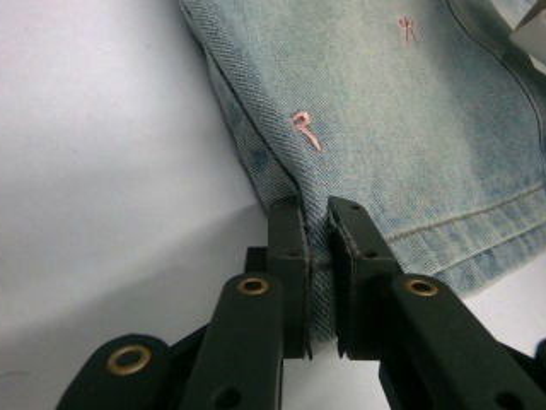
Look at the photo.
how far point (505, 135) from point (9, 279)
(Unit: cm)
20.5 cm
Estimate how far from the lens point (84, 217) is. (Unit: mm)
95 mm
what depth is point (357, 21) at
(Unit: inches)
6.3 in
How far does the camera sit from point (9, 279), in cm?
8.3 cm
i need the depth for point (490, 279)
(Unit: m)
0.145 m
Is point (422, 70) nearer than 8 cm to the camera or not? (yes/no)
No
